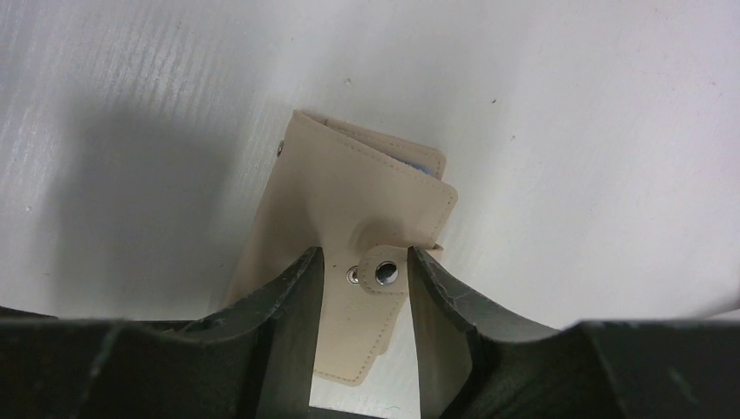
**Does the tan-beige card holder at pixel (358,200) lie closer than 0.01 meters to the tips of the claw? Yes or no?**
No

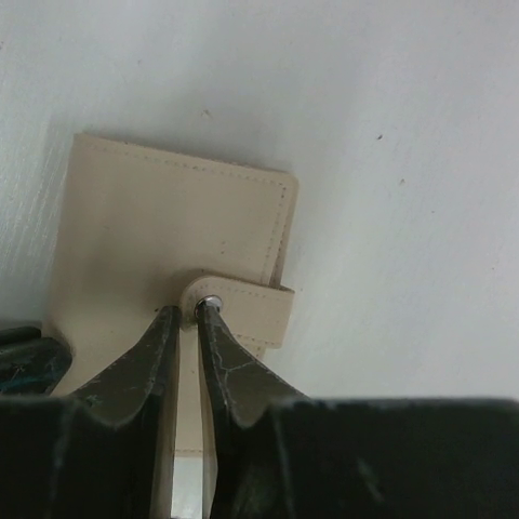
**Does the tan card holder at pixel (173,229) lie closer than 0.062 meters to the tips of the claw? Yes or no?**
Yes

